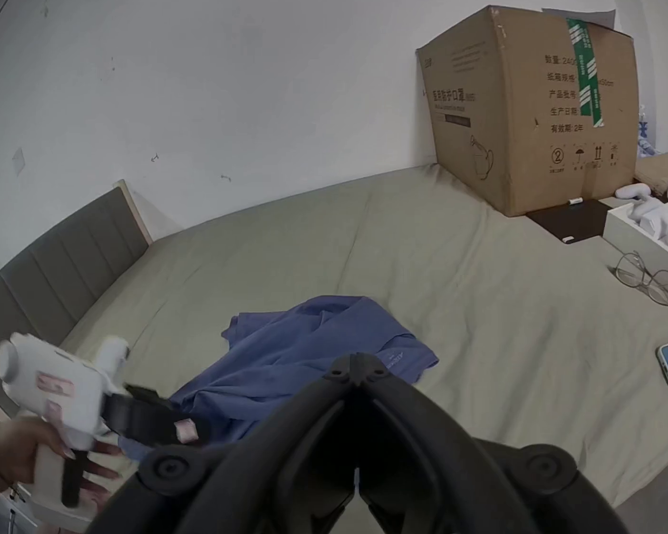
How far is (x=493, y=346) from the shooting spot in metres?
0.306

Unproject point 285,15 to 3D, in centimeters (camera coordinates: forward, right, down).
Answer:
(72.1, -21.0, -95.6)

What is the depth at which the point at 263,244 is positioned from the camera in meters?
0.766

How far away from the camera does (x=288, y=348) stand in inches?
15.07

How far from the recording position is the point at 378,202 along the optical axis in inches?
31.56

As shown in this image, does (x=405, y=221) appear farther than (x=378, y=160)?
No

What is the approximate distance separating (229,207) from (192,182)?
0.713 ft

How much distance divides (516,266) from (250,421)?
480 millimetres

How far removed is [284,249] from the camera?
2.310ft

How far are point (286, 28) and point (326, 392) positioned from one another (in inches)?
46.30

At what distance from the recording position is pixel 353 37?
2.542 feet

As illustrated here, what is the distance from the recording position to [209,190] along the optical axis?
3.711ft

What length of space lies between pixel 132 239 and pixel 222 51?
966 mm

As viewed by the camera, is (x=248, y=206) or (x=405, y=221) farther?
(x=248, y=206)

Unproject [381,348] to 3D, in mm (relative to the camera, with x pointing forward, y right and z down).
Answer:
(343, 61, 108)

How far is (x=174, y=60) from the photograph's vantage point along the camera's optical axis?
2.598 feet

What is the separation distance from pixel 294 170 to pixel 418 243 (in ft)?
2.388

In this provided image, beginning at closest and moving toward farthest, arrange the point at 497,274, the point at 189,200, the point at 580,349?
the point at 580,349
the point at 497,274
the point at 189,200

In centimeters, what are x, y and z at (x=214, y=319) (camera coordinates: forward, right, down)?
(52.4, -24.9, 11.1)

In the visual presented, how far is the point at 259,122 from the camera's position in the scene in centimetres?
96.9

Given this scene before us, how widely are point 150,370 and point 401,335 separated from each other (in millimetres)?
478

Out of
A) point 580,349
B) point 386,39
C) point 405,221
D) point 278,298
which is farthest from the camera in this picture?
point 386,39

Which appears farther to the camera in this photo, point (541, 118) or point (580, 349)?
point (541, 118)
